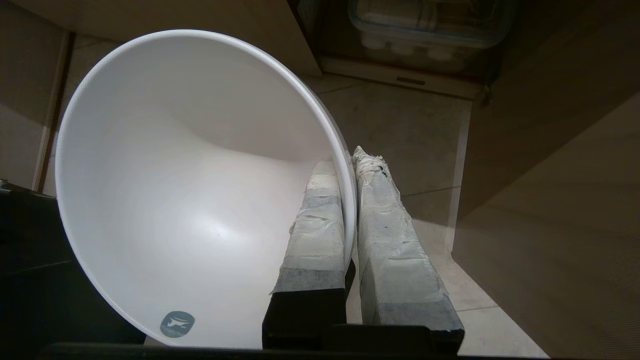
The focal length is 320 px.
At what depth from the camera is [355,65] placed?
82.0 cm

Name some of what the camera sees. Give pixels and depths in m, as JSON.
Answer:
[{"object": "dish", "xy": [190, 190], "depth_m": 0.163}]

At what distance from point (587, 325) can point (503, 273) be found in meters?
0.21

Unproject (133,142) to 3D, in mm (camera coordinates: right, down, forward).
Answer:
(-82, -16, 142)

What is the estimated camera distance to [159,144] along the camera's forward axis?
0.15 m

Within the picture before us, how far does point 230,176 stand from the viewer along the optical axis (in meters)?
0.17

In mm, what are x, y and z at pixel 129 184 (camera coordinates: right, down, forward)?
(-87, 2, 145)

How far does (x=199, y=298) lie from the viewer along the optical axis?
14.6cm

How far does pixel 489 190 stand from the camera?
24.63 inches

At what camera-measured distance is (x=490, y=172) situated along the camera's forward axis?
638mm

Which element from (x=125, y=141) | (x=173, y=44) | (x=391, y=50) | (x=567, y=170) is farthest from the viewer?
(x=391, y=50)

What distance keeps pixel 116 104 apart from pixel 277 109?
6.2 centimetres

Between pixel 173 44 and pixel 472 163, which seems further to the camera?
pixel 472 163

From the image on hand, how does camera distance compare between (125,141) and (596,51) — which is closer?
(125,141)

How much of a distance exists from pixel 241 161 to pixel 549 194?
1.372 feet

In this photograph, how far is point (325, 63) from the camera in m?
0.84

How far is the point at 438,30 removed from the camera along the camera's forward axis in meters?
0.61

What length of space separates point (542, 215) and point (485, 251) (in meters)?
0.21
